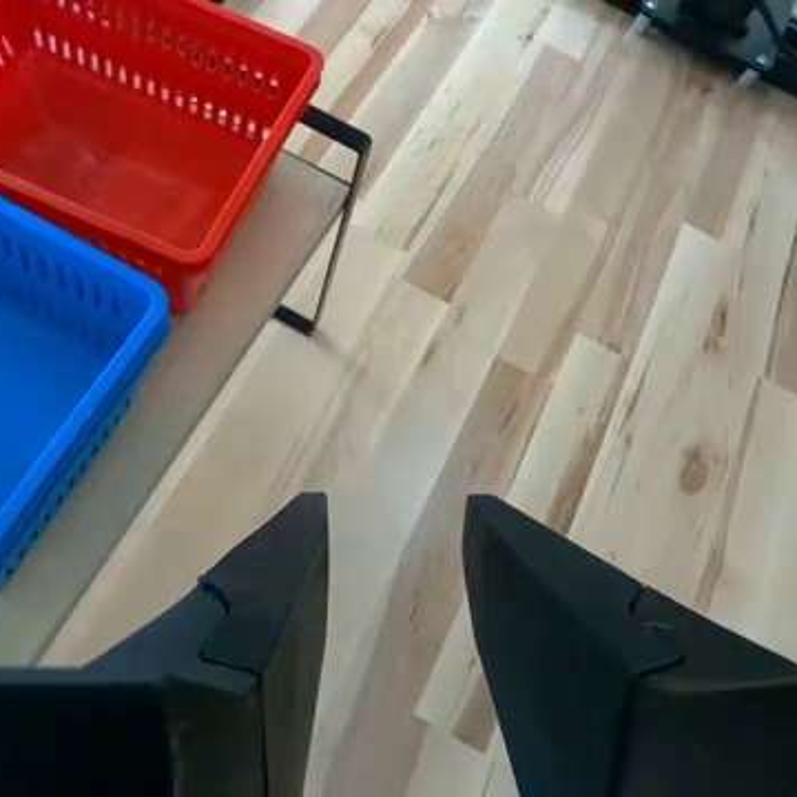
1. With the gripper held still, toward which side of the image should the red basket at [114, 107] be moved to come in line with it? Return JSON.
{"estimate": "right"}
2. In the camera frame, which vertical direction should the end effector take to move toward the red basket at [114, 107]: up or down? Return JSON.
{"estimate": "up"}
